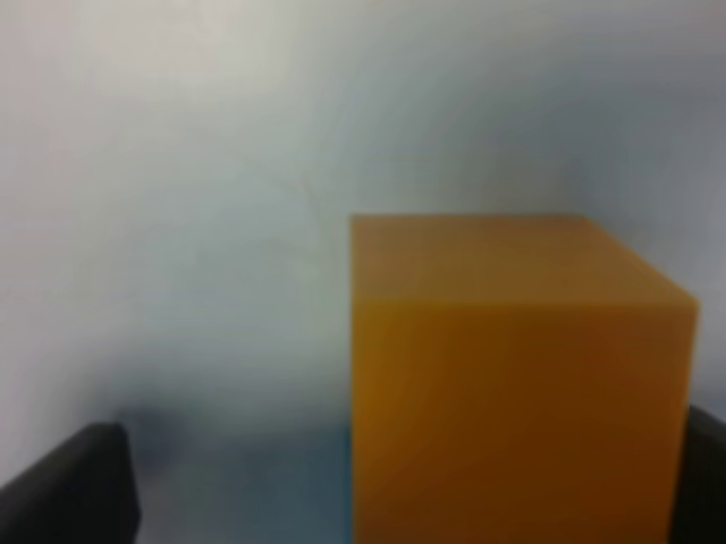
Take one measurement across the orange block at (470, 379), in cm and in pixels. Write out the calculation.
True span ≈ 4.3 cm
Endpoints: (353, 379), (687, 379)
Span in pixels = 687 − 353 = 334 px
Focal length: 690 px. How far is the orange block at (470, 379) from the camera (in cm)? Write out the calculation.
Distance from the camera = focal length × true span ÷ span in pixels = 690 × 4.3 ÷ 334 = 8.9 cm
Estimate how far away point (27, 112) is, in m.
0.107
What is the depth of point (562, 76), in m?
0.113
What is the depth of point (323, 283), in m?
0.119
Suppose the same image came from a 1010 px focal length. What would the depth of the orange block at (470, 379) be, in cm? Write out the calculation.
Distance from the camera = focal length × true span ÷ span in pixels = 1010 × 4.3 ÷ 334 = 13.0 cm
